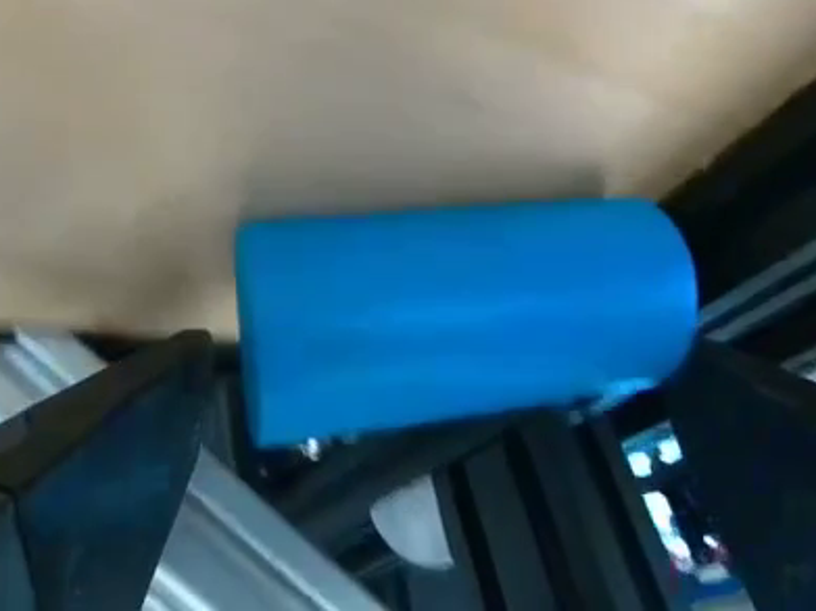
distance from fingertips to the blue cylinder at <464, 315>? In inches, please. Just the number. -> 0.8
